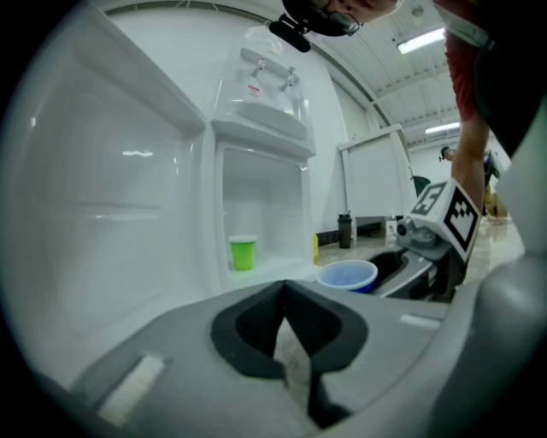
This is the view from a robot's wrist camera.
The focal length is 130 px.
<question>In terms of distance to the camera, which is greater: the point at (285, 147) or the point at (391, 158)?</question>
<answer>point at (391, 158)</answer>
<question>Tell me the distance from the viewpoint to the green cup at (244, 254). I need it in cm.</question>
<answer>30</answer>
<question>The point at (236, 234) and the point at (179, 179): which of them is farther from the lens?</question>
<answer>point at (236, 234)</answer>
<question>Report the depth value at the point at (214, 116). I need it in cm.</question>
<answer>20</answer>
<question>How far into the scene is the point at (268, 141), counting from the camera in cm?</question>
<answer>29</answer>
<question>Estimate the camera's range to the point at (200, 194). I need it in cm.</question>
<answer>19</answer>
